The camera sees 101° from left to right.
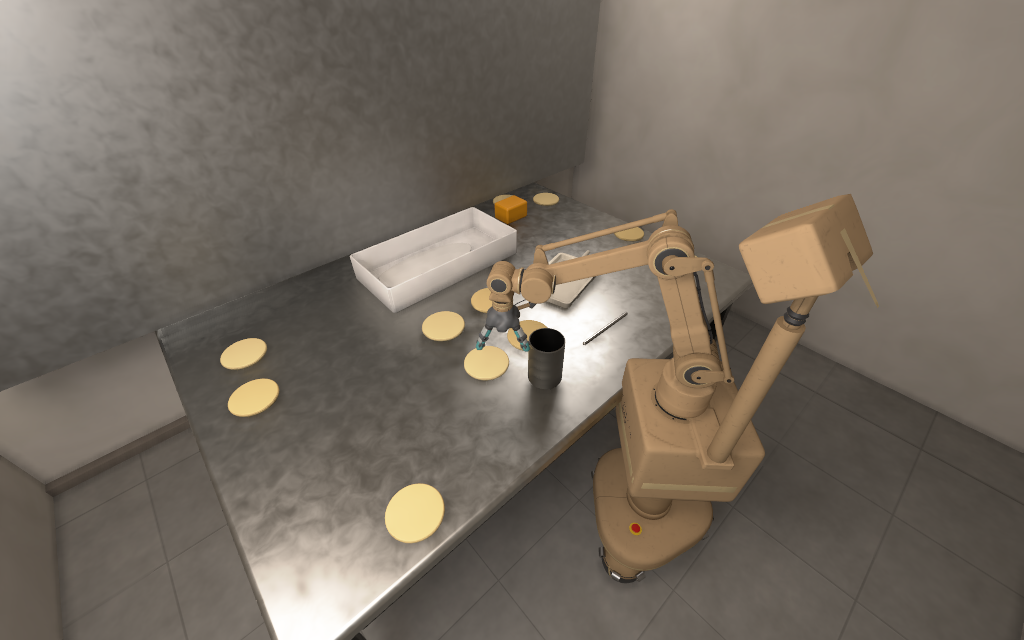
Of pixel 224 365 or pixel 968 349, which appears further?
pixel 968 349

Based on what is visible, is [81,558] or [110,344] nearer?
[110,344]

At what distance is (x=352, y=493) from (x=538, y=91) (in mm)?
2321

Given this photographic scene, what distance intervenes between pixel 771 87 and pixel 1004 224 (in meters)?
1.193

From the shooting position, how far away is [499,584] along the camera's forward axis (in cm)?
171.6

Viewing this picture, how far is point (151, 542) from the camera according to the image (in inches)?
72.94

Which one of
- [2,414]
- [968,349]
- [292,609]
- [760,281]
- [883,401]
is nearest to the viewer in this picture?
[760,281]

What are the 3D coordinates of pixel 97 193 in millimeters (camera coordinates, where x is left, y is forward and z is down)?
(1400, 1420, -427)

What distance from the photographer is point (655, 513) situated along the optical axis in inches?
64.01

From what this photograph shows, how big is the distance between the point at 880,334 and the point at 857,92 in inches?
51.11

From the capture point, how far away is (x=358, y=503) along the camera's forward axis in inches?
46.50

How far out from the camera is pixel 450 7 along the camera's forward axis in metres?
1.903

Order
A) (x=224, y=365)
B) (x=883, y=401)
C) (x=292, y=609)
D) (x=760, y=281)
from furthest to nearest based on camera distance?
(x=883, y=401) → (x=224, y=365) → (x=292, y=609) → (x=760, y=281)

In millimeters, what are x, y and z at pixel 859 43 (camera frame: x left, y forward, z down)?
(-1583, 1916, -1260)

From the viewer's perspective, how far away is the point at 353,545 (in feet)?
3.600

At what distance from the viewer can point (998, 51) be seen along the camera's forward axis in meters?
1.639

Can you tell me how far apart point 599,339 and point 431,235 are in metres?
1.047

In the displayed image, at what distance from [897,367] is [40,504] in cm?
437.7

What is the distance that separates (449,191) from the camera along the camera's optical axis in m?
2.395

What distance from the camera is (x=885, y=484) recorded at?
2.019m

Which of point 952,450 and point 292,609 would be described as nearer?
point 292,609

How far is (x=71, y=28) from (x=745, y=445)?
226.5 centimetres

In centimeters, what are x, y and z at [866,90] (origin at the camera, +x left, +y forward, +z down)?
(-165.9, 196.8, -107.4)
